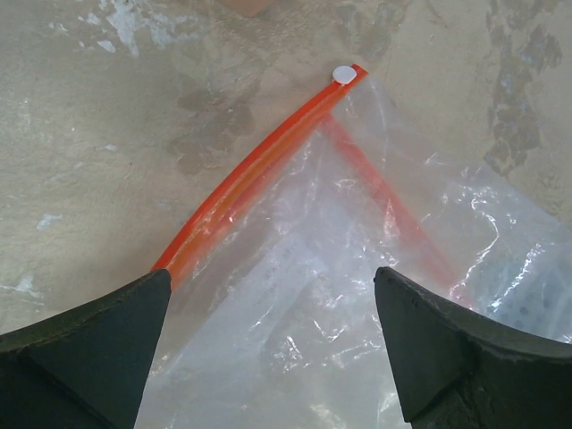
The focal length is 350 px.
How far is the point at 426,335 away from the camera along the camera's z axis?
95 mm

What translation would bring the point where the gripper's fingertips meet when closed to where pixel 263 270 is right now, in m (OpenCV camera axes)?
(-0.012, 0.013, 0.103)

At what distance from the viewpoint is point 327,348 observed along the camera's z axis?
0.970 ft

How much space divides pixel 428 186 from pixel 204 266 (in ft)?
0.673

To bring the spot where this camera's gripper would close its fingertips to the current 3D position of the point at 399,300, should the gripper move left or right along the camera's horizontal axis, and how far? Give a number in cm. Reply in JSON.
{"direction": "right", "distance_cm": 4.5}

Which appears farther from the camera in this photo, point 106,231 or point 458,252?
point 458,252

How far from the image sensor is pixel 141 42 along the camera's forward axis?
0.615 ft

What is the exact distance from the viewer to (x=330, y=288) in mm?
282

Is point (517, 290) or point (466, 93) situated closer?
point (466, 93)

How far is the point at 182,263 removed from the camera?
0.729ft

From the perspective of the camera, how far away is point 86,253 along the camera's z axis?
19.8 cm

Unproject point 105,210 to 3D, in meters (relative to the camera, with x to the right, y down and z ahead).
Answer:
(-0.106, -0.004, 0.198)

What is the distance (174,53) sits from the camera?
7.71 inches

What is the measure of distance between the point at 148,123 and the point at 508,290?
0.369 meters

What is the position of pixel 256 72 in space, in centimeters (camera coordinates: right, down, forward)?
(-2.1, -9.1, 21.9)

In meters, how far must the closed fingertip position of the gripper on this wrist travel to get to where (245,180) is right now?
0.097

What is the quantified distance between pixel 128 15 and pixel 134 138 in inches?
2.50

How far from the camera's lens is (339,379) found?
12.22 inches

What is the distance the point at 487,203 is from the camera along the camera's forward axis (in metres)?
0.352

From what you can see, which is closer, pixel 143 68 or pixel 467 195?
pixel 143 68

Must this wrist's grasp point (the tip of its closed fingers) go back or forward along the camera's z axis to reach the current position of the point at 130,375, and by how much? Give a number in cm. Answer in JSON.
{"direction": "back", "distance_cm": 3.9}

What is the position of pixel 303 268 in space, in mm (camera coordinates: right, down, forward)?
(10, 39, 267)

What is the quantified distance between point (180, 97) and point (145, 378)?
0.497 feet

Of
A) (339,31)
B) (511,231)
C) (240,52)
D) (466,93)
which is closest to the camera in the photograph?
(240,52)

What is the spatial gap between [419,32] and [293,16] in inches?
4.34

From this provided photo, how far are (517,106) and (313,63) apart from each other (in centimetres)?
23.6

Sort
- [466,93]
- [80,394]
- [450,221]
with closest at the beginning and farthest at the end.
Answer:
1. [80,394]
2. [466,93]
3. [450,221]
